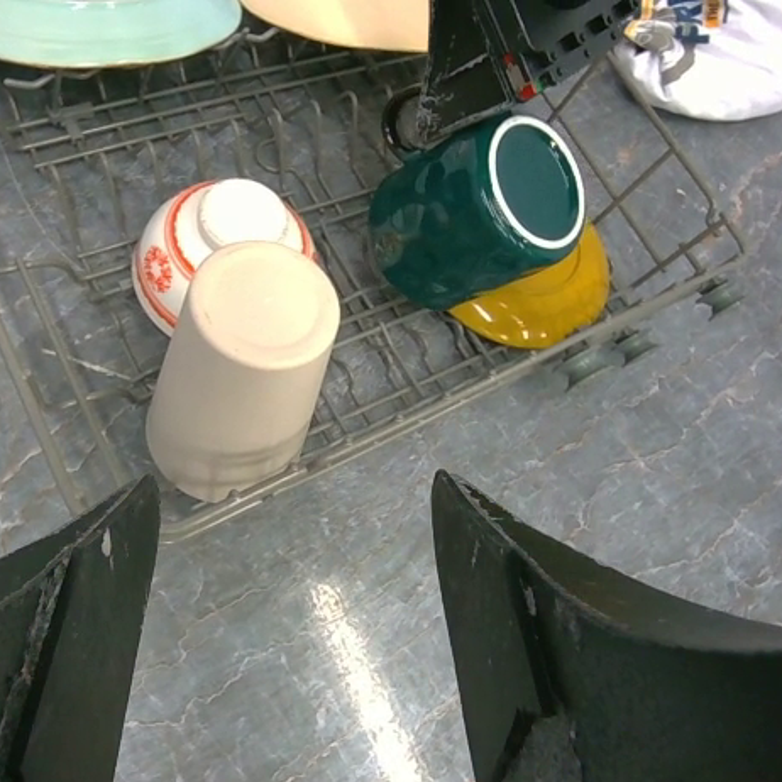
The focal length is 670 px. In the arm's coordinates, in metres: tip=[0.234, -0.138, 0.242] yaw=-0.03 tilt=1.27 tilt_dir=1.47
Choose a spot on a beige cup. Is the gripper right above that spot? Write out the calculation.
Beige cup: at (256, 329)
Going straight down, the gripper lands at: (206, 597)
Error right in the image ≈ 0.003 m
Error up in the image ≈ 0.083 m
Image right, in the arm's axes = (cos(yaw), sin(yaw)) = (cos(-0.03), sin(-0.03)) = (1.000, -0.030)
Image up, in the arm's axes = (-sin(yaw), cos(yaw)) = (0.030, 1.000)
Move = error right × image right + error up × image up = 0.003 × (1.000, -0.030) + 0.083 × (0.030, 1.000) = (0.005, 0.083) m
Target = tip + move = (0.234, -0.138) + (0.005, 0.083) = (0.239, -0.055) m
Length of the move = √(0.005² + 0.083²) = 0.083 m
Lined up (within 0.02 m)? 0.083 ≥ 0.02, so no
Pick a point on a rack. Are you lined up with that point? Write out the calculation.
Rack: at (49, 168)
Going straight down, the gripper lands at: (206, 597)
Error right in the image ≈ -0.113 m
Error up in the image ≈ 0.256 m
Image right, in the arm's axes = (cos(yaw), sin(yaw)) = (cos(-0.03), sin(-0.03)) = (1.000, -0.030)
Image up, in the arm's axes = (-sin(yaw), cos(yaw)) = (0.030, 1.000)
Move = error right × image right + error up × image up = -0.113 × (1.000, -0.030) + 0.256 × (0.030, 1.000) = (-0.105, 0.259) m
Target = tip + move = (0.234, -0.138) + (-0.105, 0.259) = (0.129, 0.121) m
Length of the move = √((-0.105)² + 0.259²) = 0.279 m
Lined up (within 0.02 m)? 0.279 ≥ 0.02, so no
